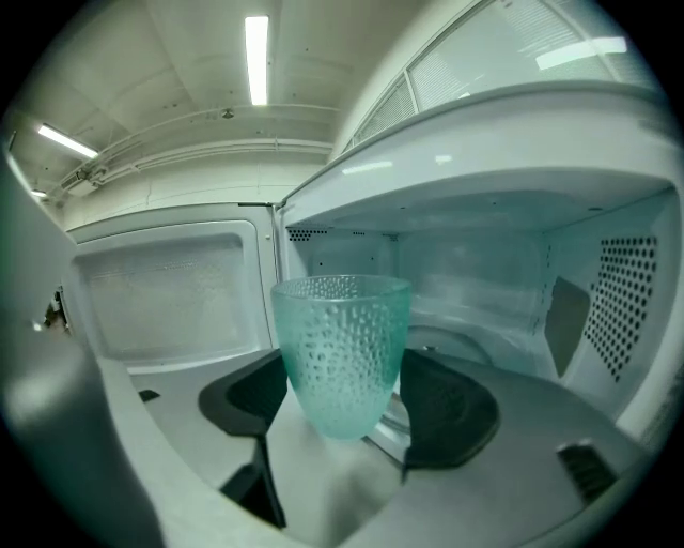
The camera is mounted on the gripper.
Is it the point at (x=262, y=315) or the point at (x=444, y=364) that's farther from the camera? The point at (x=262, y=315), it's more distant.
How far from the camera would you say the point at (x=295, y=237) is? The point at (x=295, y=237) sits about 20.1 cm away.
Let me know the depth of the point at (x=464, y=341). The point at (x=464, y=341) sits about 20.4 cm away.
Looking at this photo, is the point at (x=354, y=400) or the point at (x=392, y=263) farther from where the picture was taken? It would be the point at (x=392, y=263).
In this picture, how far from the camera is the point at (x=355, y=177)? Somewhere near 9.3 cm.
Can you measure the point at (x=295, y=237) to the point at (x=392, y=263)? About 23.7 cm.
